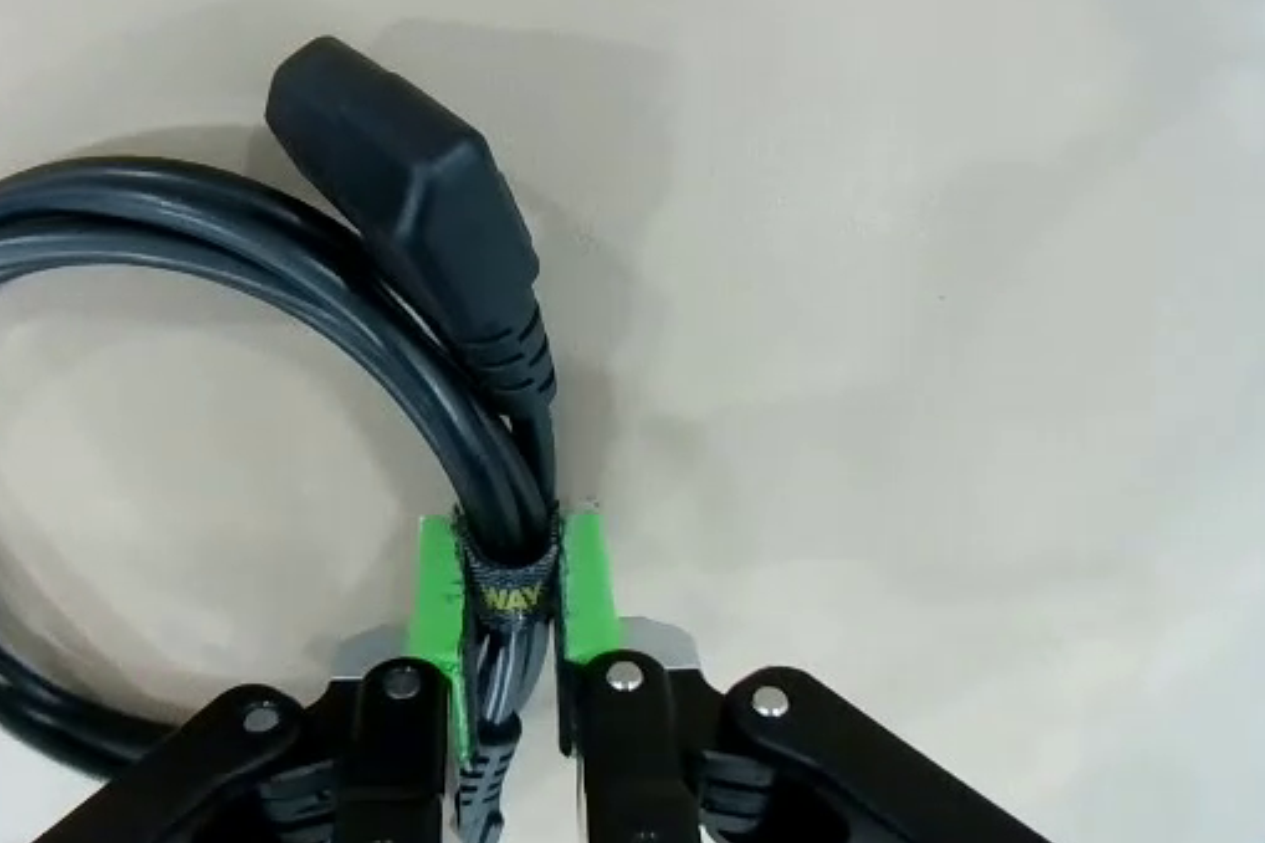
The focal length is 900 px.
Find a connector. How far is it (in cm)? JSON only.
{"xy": [411, 175], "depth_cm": 10.0}
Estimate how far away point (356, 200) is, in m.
0.106
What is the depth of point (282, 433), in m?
0.151
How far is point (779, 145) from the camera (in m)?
0.135
